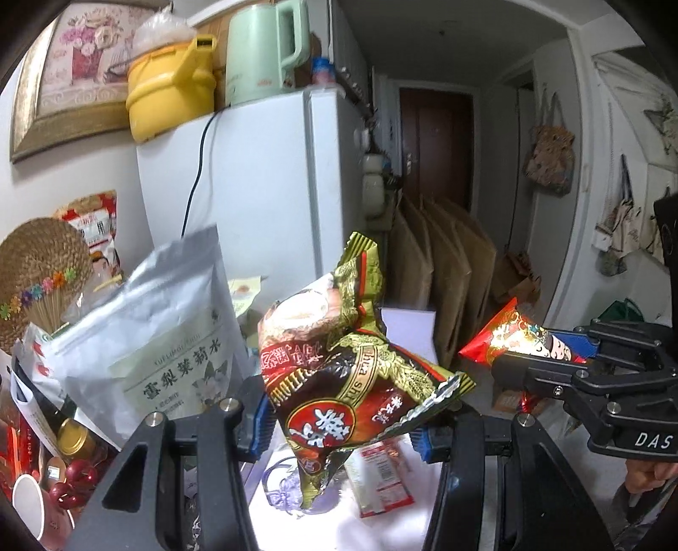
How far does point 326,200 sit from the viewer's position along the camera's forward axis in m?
0.424

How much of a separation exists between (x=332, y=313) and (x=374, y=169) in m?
1.154

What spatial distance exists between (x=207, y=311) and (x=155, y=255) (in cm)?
7.4

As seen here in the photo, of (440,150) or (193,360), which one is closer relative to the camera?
(193,360)

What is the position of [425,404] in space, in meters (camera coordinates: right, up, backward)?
(0.025, -0.033, -0.065)

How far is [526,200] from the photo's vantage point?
1744 millimetres

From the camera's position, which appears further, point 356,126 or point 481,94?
point 481,94

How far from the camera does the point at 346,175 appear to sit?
452 mm

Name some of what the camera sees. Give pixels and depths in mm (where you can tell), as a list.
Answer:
- silver tea bag (153, 339): 170 mm
- clear purple pouch (284, 491)
- small red-and-white sachet (381, 474): 229 mm
- white box lid (282, 533)
- brown-and-gold packet (348, 368): 70 mm

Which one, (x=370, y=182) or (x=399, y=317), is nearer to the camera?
(x=399, y=317)

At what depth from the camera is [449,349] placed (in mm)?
547

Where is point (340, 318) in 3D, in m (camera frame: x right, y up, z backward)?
(0.001, -0.010, -0.083)

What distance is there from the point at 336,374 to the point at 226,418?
0.037 metres

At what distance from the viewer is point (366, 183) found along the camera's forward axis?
108.5cm

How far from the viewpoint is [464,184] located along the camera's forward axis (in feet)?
9.221

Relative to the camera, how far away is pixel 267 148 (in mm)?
395

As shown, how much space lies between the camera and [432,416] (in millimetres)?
67

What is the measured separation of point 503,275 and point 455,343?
1.327m
